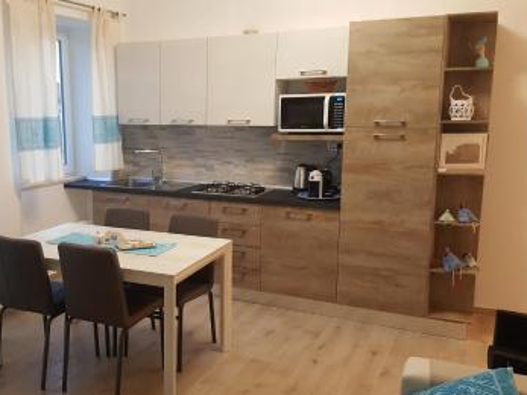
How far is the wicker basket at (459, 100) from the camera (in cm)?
355.5
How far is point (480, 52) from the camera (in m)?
3.54
